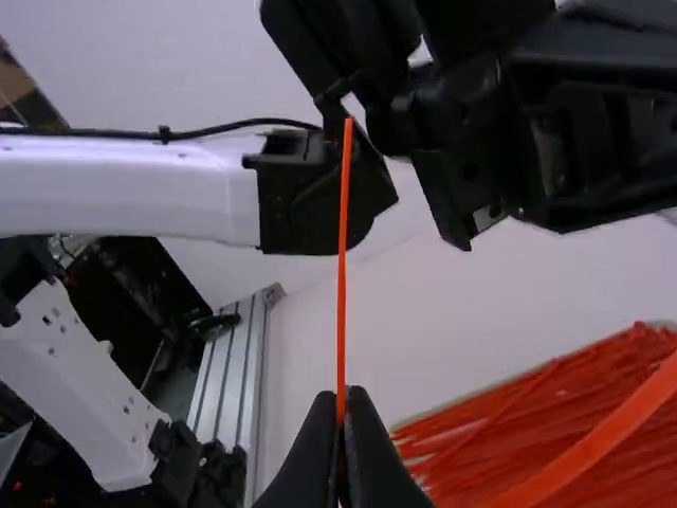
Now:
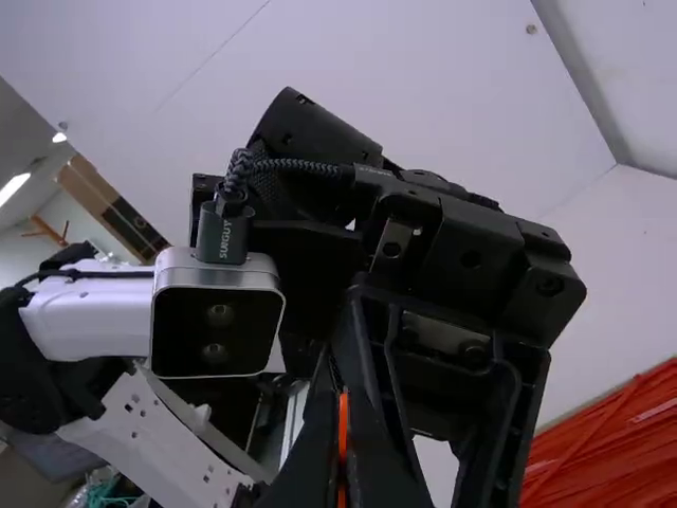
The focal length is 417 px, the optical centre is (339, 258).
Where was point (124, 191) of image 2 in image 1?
[42, 80]
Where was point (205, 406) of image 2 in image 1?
[107, 342]
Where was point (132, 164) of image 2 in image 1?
[57, 50]
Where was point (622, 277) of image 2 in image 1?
[551, 270]
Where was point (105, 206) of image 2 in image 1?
[1, 103]
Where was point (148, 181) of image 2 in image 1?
[76, 76]
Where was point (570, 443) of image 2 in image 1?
[488, 413]
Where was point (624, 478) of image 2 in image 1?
[532, 447]
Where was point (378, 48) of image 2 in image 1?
out of view
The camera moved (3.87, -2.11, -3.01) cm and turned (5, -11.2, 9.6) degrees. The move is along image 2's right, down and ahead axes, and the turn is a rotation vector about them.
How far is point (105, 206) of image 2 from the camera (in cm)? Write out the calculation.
Match in image 1: (1, 103)
Lens distortion: small
Without the rotation = (1, 103) rotated by (-5, 11.2, -9.6) degrees = (109, 203)
Shift in x = 109 - 105 = 4 px, too small to triangulate
Depth by eye ~ 266.0 cm
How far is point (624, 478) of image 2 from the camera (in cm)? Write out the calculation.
Match in image 1: (532, 447)
Lens distortion: small
Without the rotation = (532, 447) rotated by (-5, 11.2, -9.6) degrees = (694, 473)
Shift in x = 694 - 624 = 70 px
Pixels from centre = 694 - 339 = 355 px
Depth = (focal length * move right - pixels from centre * move ahead) / shift = (417 * 3.87 - 355 * (-3.01)) / 70 = (1613.79 - (-1068.55)) / 70 = 2682.34 / 70 = 38.3 cm
